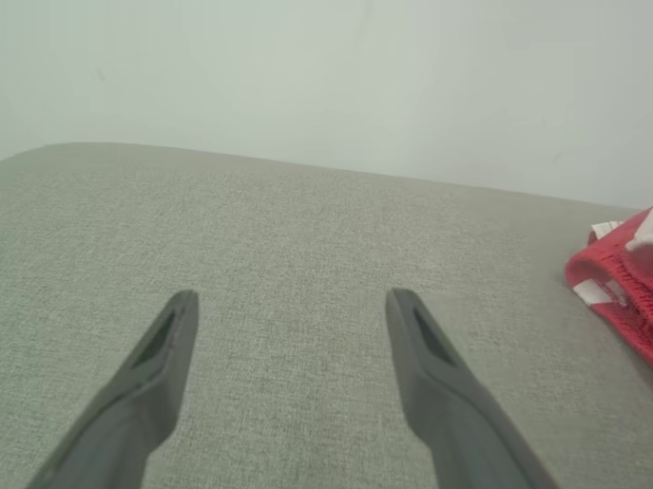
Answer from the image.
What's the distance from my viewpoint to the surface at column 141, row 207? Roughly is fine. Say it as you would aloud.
Thirty-four centimetres.
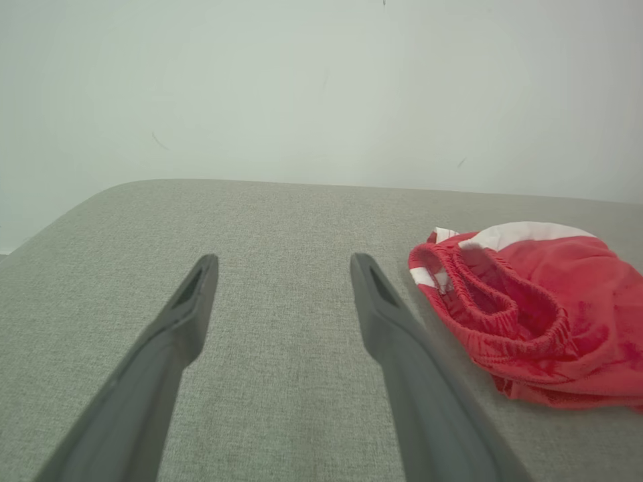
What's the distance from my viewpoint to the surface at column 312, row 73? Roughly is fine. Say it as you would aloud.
Fifty-seven centimetres.
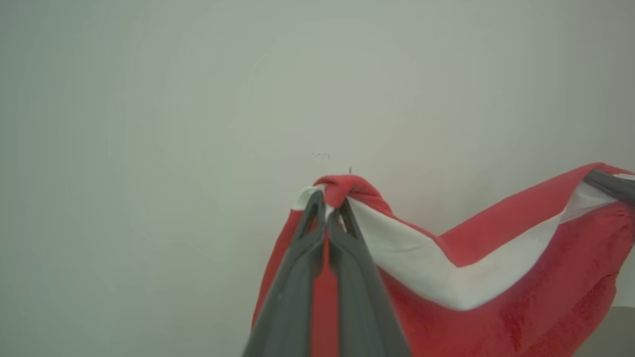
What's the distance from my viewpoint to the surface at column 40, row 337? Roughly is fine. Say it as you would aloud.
Twenty-five centimetres.
